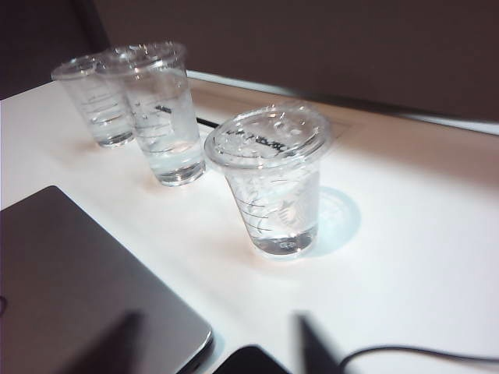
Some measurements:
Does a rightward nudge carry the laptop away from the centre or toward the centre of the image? toward the centre
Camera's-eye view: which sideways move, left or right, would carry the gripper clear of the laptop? right
